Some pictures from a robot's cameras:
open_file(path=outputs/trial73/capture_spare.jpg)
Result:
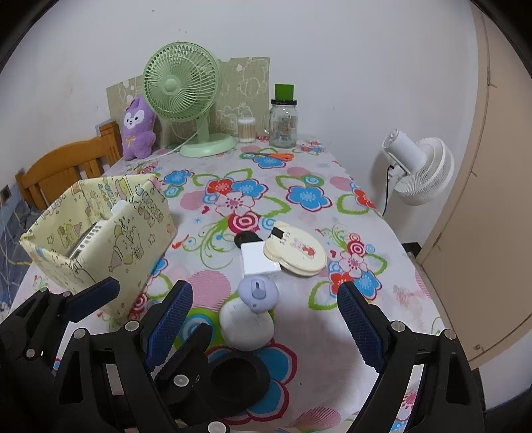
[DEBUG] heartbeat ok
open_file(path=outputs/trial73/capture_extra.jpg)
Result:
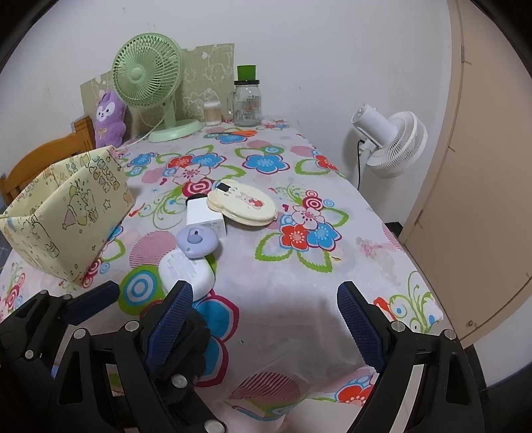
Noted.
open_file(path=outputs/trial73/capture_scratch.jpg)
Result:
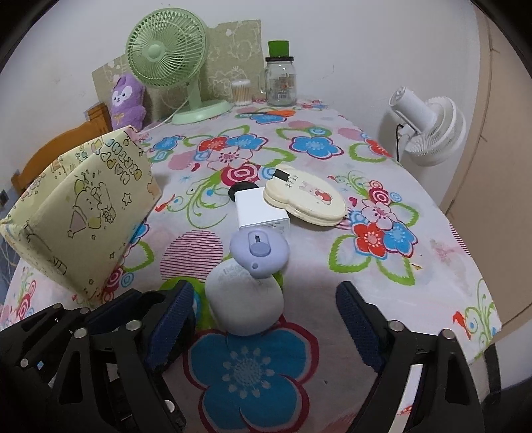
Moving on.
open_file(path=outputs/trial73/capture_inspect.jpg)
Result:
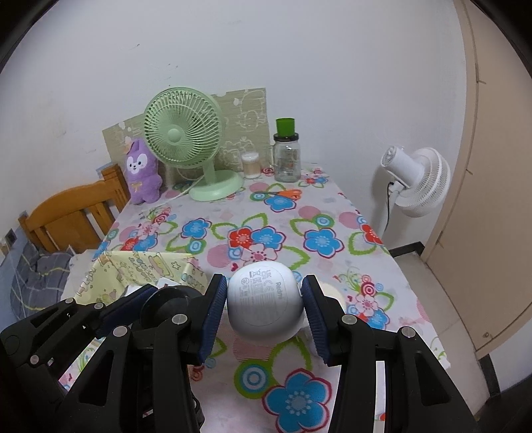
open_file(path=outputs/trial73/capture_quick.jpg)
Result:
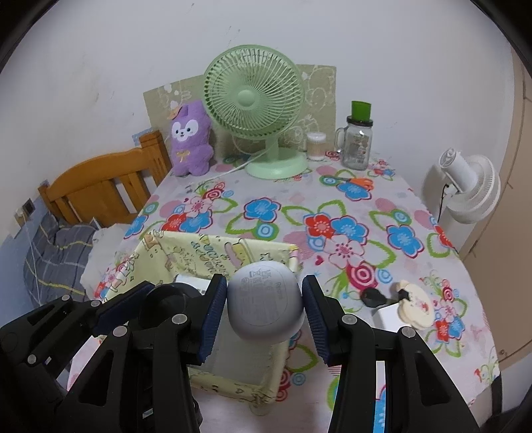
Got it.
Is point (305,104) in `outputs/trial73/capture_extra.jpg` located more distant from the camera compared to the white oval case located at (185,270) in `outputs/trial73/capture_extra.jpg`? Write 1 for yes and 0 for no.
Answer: 1
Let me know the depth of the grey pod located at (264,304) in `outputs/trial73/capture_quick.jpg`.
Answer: Close to 0.108 meters.
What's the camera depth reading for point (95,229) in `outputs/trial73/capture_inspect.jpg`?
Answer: Roughly 0.736 meters.
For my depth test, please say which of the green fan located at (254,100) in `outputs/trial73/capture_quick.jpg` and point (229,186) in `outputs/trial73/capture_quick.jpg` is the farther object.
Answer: That's point (229,186) in `outputs/trial73/capture_quick.jpg`.
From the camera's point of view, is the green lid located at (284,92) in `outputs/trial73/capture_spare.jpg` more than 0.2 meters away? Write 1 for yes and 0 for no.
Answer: 1
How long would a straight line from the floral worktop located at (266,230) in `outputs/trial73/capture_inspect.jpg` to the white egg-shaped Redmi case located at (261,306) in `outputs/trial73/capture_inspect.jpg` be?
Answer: Approximately 0.335 meters.
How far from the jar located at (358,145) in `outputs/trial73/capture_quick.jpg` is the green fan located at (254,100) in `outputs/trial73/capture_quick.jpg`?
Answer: Around 0.293 meters.
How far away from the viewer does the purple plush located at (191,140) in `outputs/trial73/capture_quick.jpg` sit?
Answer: Around 0.505 meters.
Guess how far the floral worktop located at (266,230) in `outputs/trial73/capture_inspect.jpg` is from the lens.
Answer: Somewhere near 0.440 meters.
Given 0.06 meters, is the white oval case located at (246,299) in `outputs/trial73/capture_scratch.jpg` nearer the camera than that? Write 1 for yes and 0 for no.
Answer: 0
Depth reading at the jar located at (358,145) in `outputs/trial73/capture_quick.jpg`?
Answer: The depth is 0.461 meters.
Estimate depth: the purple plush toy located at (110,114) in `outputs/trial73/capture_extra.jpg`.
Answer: I'd say 0.443 meters.
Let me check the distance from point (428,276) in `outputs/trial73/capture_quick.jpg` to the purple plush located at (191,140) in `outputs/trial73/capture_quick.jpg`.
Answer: About 0.626 meters apart.
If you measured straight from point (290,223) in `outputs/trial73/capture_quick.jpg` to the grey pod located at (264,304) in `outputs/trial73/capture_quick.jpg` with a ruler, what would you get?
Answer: Just about 0.278 meters.
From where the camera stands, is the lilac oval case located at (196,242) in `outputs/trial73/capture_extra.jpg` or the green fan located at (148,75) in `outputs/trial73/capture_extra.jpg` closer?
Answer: The lilac oval case is closest.
